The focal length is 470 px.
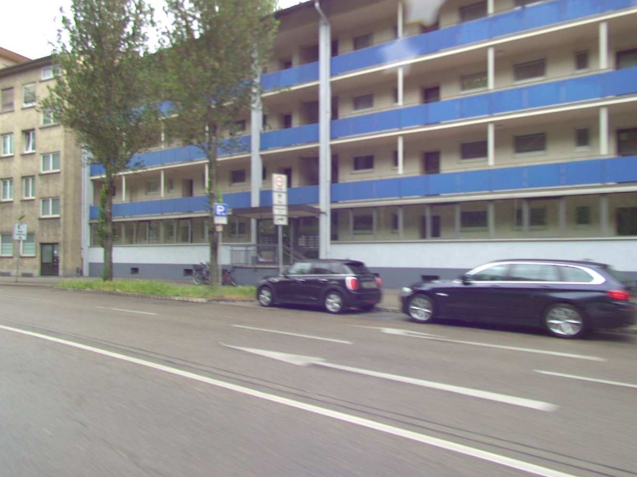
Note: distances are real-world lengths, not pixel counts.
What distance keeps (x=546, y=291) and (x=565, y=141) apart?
951 cm

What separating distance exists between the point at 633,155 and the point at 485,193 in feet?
15.9

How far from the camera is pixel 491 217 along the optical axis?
1633 cm

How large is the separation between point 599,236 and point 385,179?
822cm

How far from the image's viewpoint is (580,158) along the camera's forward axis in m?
16.0

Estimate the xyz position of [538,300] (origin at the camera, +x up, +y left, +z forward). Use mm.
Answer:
(-1152, -4181, 8904)

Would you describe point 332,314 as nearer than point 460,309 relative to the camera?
No

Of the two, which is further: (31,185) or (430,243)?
(31,185)

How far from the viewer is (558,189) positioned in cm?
1515

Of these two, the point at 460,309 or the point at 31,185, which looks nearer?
the point at 460,309

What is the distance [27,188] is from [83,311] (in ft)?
72.2

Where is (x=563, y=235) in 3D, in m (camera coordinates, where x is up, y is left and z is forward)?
(0.10, -8.48, 16.28)

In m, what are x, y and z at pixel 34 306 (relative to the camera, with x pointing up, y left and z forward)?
(-1.97, 8.49, 14.42)

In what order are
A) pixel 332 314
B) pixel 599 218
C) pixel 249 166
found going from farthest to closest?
pixel 249 166 > pixel 599 218 > pixel 332 314

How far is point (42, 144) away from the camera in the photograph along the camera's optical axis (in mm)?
29695

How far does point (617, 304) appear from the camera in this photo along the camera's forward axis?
8.16m

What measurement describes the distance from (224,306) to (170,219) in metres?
12.4

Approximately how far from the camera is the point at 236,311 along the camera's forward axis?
13.0 metres

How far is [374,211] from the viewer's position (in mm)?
20311

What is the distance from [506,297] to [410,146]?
11270mm

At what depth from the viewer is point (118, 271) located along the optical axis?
2783 cm

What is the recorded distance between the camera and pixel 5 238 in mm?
31172

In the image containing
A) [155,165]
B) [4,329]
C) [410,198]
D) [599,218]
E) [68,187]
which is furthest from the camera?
[68,187]
